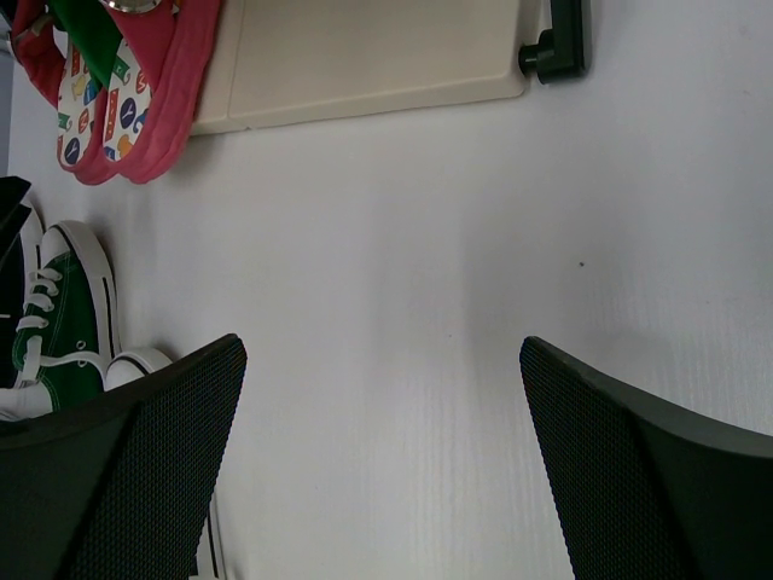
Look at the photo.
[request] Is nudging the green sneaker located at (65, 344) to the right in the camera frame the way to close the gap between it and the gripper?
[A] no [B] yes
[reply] B
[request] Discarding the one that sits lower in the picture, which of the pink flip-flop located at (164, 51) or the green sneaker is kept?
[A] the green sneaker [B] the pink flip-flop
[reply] B
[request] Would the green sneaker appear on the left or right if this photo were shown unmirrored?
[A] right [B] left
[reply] B
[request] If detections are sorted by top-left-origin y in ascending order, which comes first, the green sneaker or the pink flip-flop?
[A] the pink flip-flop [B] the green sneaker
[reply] A
